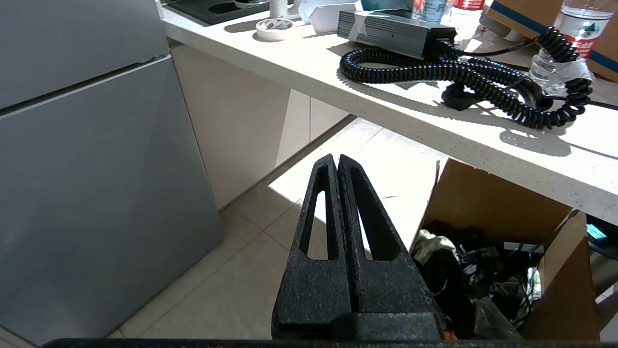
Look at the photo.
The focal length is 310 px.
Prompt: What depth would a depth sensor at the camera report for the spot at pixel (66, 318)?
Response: 818 mm.

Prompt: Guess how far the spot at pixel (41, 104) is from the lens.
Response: 581 mm.

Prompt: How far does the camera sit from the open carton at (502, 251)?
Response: 969 mm.

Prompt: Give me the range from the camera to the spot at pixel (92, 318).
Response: 882 mm.

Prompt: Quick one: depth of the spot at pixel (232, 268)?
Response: 1134 mm.

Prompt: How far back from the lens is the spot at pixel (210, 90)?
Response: 950 mm.

